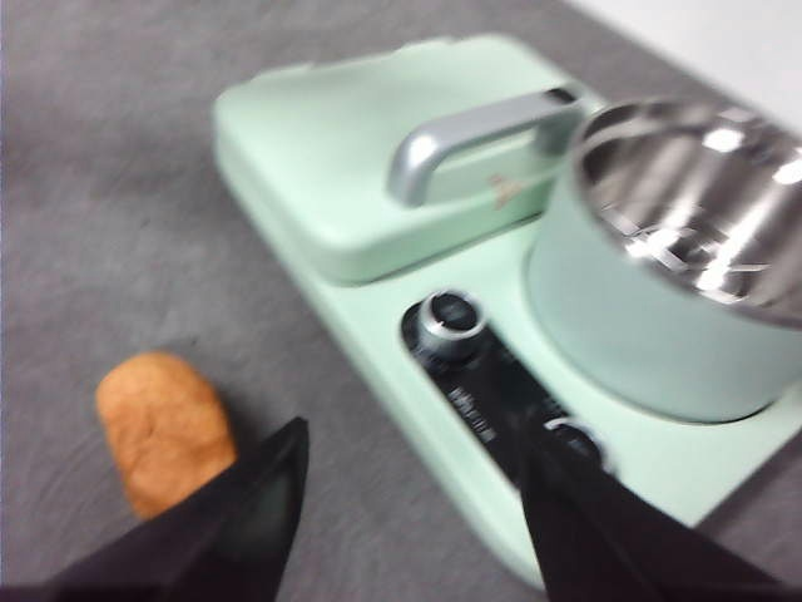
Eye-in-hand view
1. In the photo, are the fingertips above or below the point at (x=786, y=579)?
above
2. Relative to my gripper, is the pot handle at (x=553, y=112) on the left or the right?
right
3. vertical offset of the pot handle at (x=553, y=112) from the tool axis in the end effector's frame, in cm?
up by 5.5 cm
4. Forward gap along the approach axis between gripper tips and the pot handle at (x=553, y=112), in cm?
23.0 cm
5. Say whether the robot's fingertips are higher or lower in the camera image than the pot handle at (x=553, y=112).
lower
